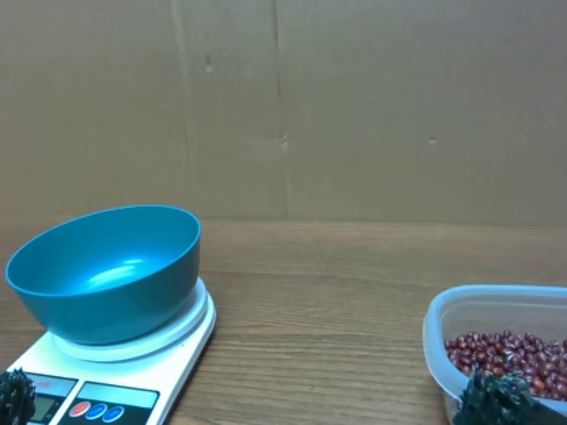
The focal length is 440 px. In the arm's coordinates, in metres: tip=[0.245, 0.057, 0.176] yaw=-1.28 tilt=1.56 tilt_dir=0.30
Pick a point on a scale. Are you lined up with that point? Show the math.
Scale: pixel (109, 387)
Going straight down, the gripper lands: below the picture
Gap right in the picture: about -0.128 m
Gap up in the picture: about 0.184 m
Picture right, in the arm's axes = (cos(yaw), sin(yaw)) = (cos(-1.28), sin(-1.28)) = (0.287, -0.958)
Picture up, in the arm's axes = (-sin(yaw), cos(yaw)) = (0.958, 0.287)
Move = gap right * picture right + gap up * picture up = -0.128 * (0.287, -0.958) + 0.184 * (0.958, 0.287) = (0.140, 0.175) m
Goal = tip + move = (0.245, 0.057) + (0.140, 0.175) = (0.385, 0.232) m
Distance to move = sqrt(0.140^2 + 0.175^2) = 0.224 m
Lined up (within 0.02 m)? 0.224 >= 0.02, so no
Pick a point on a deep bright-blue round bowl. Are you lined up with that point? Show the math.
Deep bright-blue round bowl: pixel (104, 274)
Going straight down, the gripper lands: below the picture
Gap right in the picture: about -0.169 m
Gap up in the picture: about 0.321 m
Picture right, in the arm's axes = (cos(yaw), sin(yaw)) = (cos(-1.28), sin(-1.28)) = (0.287, -0.958)
Picture up, in the arm's axes = (-sin(yaw), cos(yaw)) = (0.958, 0.287)
Move = gap right * picture right + gap up * picture up = -0.169 * (0.287, -0.958) + 0.321 * (0.958, 0.287) = (0.259, 0.254) m
Goal = tip + move = (0.245, 0.057) + (0.259, 0.254) = (0.504, 0.311) m
Distance to move = sqrt(0.259^2 + 0.254^2) = 0.363 m
Lined up (within 0.02 m)? 0.363 >= 0.02, so no
